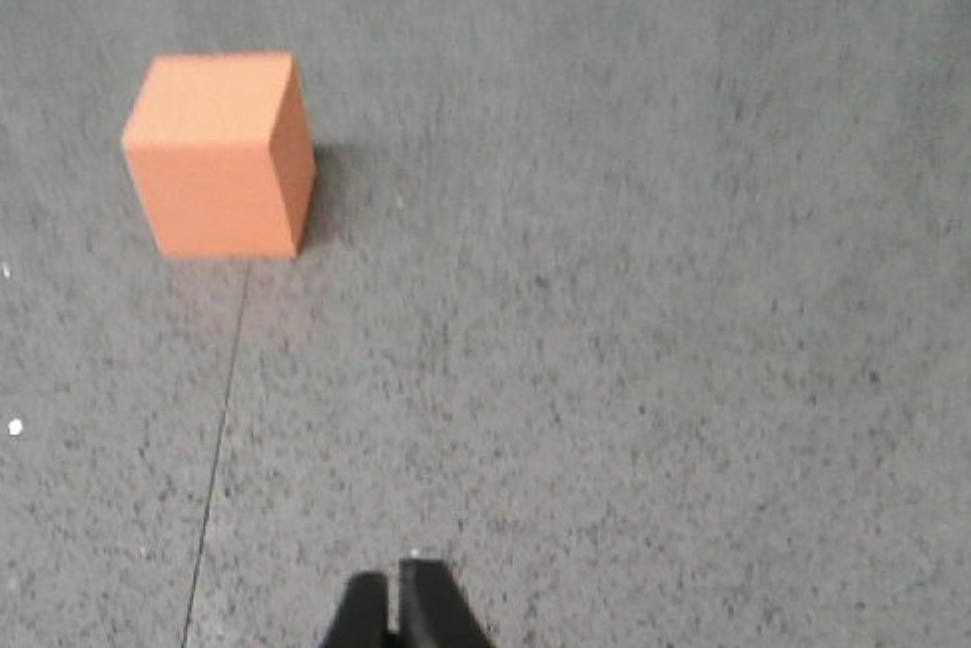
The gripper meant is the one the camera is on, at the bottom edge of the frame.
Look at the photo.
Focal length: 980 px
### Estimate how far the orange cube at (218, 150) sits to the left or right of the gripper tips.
6.9 cm to the left

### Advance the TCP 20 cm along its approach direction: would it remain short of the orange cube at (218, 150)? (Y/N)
Y

